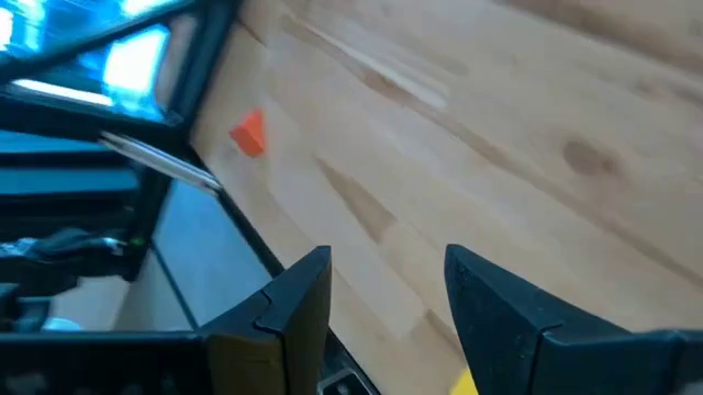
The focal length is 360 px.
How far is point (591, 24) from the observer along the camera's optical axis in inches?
8.96

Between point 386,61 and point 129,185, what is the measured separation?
2.562m

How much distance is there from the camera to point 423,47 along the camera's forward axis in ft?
0.991

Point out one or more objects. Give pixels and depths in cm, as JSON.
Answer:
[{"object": "red block", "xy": [247, 133], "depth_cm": 41.5}]

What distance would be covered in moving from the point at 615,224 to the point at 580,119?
7.0cm

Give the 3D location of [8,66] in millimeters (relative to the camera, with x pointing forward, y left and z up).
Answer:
(353, 351, 133)

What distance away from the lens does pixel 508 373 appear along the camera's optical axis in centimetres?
7.1

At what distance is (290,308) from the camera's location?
0.066 m

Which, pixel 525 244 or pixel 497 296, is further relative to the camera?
pixel 525 244

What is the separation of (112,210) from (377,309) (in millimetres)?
2546

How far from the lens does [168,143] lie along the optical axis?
509mm

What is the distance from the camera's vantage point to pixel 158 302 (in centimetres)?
235.6

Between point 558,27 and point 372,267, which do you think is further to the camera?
point 372,267

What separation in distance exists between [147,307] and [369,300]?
2.682 m

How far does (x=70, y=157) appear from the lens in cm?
226.6

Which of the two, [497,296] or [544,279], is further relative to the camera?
[544,279]

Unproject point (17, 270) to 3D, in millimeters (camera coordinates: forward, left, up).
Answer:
(490, 475, -100)

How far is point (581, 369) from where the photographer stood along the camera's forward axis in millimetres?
51
